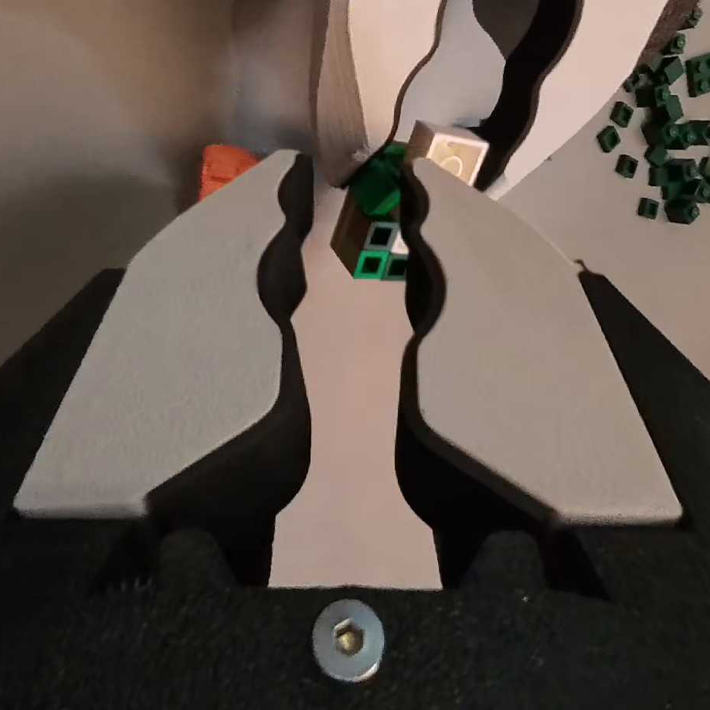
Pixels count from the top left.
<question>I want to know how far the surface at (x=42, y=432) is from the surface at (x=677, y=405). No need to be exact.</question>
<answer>Approx. 73 mm.</answer>
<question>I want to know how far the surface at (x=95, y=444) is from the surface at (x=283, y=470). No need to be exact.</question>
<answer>Approx. 21 mm.</answer>
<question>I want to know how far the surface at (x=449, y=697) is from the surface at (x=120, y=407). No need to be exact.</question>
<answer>Approx. 45 mm.</answer>
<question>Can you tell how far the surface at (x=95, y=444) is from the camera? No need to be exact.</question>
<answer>Approx. 72 mm.</answer>
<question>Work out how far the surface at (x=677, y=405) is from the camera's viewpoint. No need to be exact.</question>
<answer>Approx. 77 mm.</answer>
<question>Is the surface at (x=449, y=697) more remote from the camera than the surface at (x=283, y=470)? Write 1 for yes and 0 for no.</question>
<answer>0</answer>
